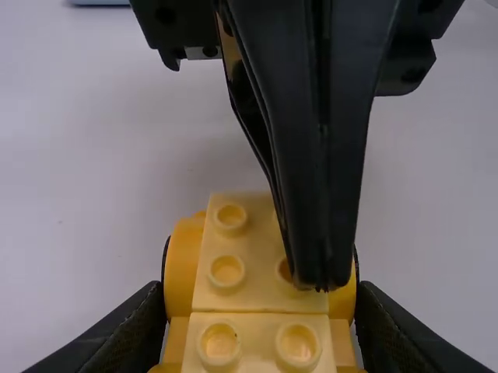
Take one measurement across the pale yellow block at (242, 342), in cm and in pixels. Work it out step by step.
Actual size ~ 3.1 cm
Edges: (186, 342), (331, 342)
Apparent size = 331 - 186 = 145 px
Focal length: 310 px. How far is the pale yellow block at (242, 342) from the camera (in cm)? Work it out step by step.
Depth = focal length * actual size / apparent size = 310 * 3.1 / 145 = 6.6 cm
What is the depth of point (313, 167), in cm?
6.1
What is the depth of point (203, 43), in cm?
11.6
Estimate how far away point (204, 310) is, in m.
0.069
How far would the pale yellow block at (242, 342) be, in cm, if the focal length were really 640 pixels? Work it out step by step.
Depth = focal length * actual size / apparent size = 640 * 3.1 / 145 = 13.7 cm
